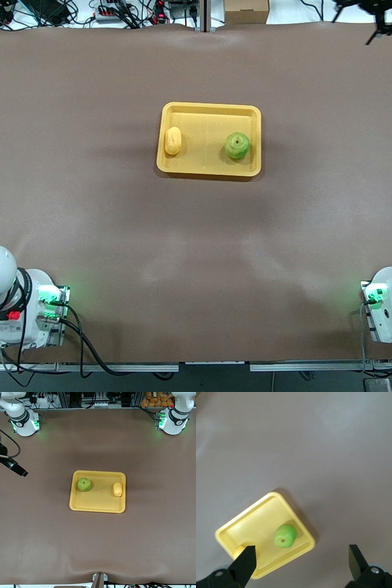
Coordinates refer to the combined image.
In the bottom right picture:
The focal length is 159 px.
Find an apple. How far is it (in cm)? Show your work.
Position in the image: (285, 536)
Edge pixels: (280, 547), (290, 525)
Size in the image = √((290 - 280)² + (547 - 525)²) = 24 px
Actual size ≈ 8.3 cm
Distance from the camera = focal length · actual size / size in the image = 159 · 8.3 / 24 = 55.0 cm
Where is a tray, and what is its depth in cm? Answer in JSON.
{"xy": [255, 520], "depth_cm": 61.6}
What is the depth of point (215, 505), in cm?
62.3
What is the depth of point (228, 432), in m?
0.545
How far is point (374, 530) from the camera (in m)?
0.583
